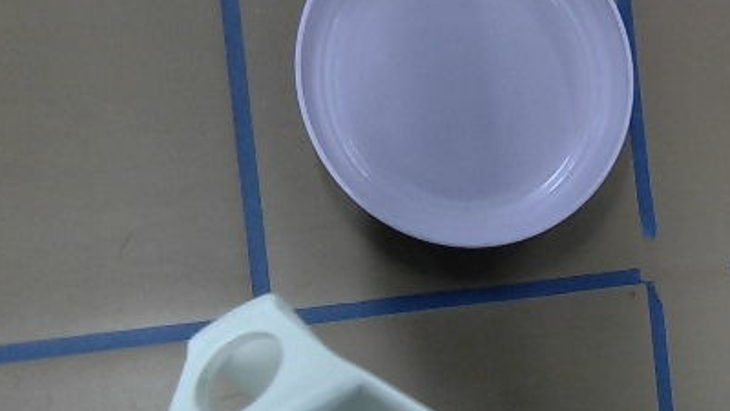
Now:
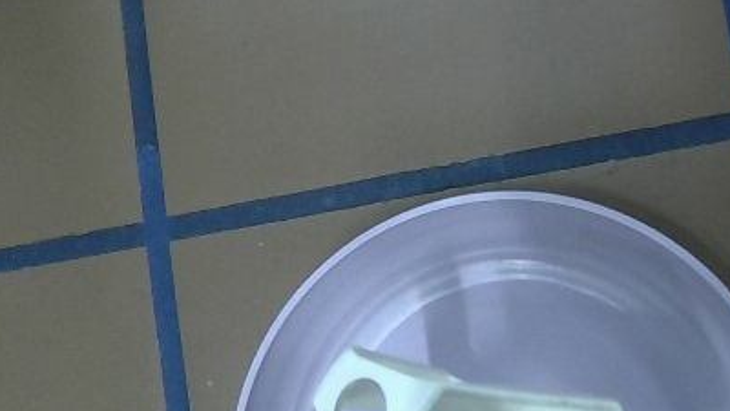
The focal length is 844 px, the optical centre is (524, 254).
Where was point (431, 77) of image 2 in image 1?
out of view
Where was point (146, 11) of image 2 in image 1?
out of view
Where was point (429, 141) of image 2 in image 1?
out of view
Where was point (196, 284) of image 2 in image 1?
out of view
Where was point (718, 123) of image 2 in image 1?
out of view
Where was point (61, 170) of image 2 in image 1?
out of view
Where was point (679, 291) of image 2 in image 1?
out of view
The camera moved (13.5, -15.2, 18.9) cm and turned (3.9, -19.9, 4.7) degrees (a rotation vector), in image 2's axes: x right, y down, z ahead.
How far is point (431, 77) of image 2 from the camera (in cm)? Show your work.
Match in image 1: out of view, so can't triangulate
Depth by eye ~ 32.9 cm
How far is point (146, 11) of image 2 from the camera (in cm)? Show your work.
Match in image 1: out of view, so can't triangulate
Depth by eye ~ 34.6 cm
